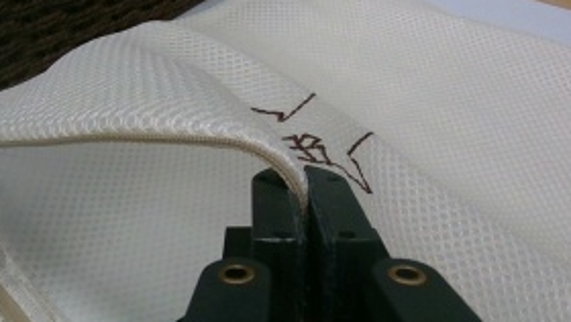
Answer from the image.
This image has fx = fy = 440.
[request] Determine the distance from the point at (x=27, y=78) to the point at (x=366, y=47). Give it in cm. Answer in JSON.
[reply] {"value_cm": 20.3}
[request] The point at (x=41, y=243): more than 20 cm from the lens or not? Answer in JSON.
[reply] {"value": false}
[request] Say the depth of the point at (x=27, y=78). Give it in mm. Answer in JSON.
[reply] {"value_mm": 239}
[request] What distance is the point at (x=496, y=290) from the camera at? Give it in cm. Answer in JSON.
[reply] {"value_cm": 16.6}
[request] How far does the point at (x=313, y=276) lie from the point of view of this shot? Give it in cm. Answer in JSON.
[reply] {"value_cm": 8.6}
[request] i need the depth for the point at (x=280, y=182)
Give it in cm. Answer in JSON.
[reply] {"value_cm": 10.0}
